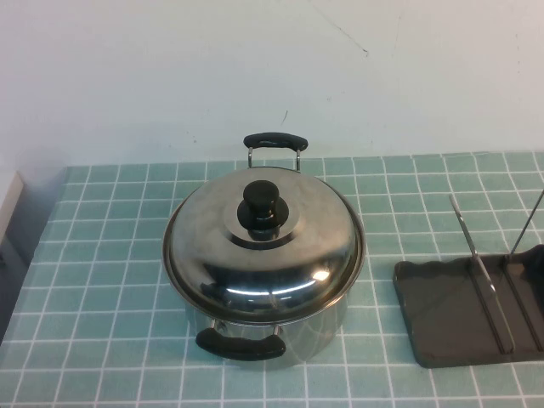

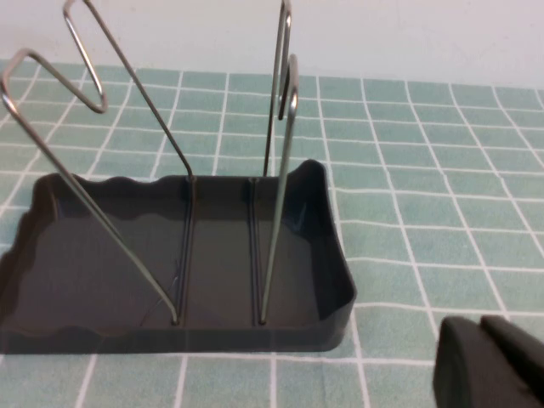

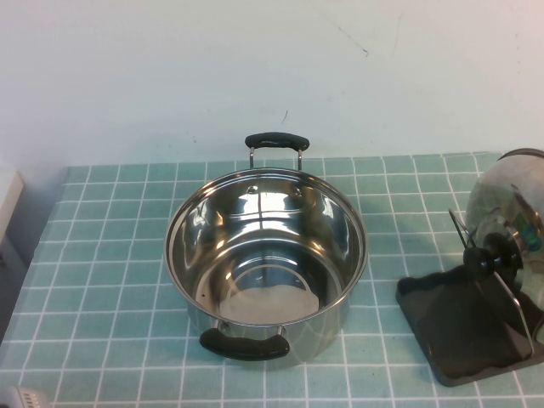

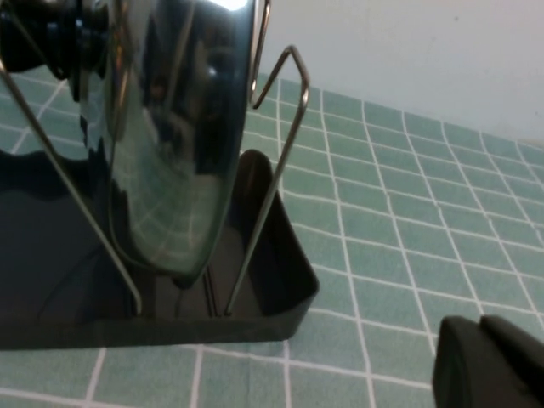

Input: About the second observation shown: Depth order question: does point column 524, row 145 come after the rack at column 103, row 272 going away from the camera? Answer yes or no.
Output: Yes
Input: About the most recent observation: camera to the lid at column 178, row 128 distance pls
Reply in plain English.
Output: The depth is 17.9 cm.
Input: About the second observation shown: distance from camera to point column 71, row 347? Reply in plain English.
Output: Estimated at 30.3 cm.
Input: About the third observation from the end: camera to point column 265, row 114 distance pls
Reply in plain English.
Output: Around 52.6 cm.
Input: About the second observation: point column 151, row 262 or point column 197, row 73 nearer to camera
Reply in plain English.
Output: point column 151, row 262
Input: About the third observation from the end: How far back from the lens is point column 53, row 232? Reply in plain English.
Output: Roughly 37.3 cm.
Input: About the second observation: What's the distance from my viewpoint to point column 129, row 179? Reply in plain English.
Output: Point column 129, row 179 sits about 40.3 cm away.
